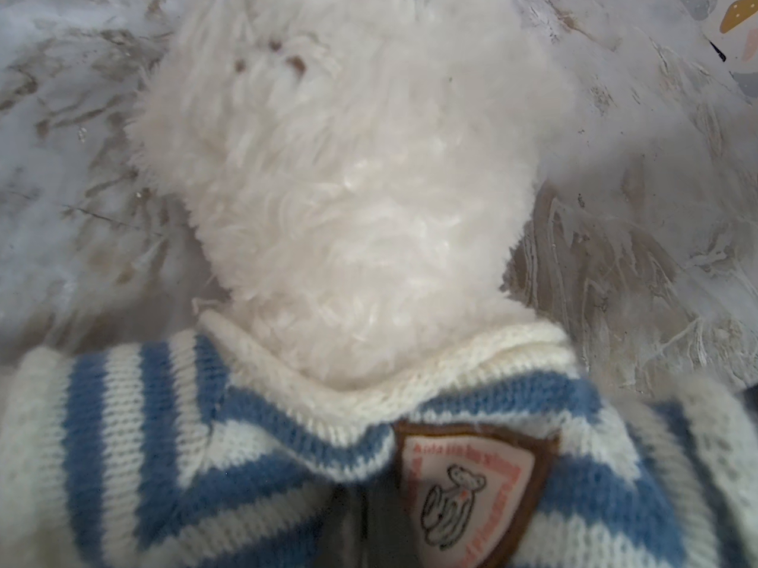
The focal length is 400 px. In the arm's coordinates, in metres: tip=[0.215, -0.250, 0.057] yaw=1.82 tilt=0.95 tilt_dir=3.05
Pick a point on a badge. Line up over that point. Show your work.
Badge: pixel (466, 492)
Going straight down, the gripper lands at: (296, 481)
Gap right in the image ≈ 0.012 m
Gap up in the image ≈ 0.002 m
Image right, in the arm's axes = (cos(yaw), sin(yaw)) = (cos(1.82), sin(1.82)) = (-0.247, 0.969)
Image up, in the arm's axes = (-sin(yaw), cos(yaw)) = (-0.969, -0.247)
Move = gap right × image right + gap up × image up = 0.012 × (-0.247, 0.969) + 0.002 × (-0.969, -0.247) = (-0.005, 0.011) m
Goal = tip + move = (0.215, -0.250) + (-0.005, 0.011) = (0.210, -0.239) m
Length of the move = √((-0.005)² + 0.011²) = 0.012 m
Already lined up (within 0.02 m)? 0.012 < 0.02, so yes
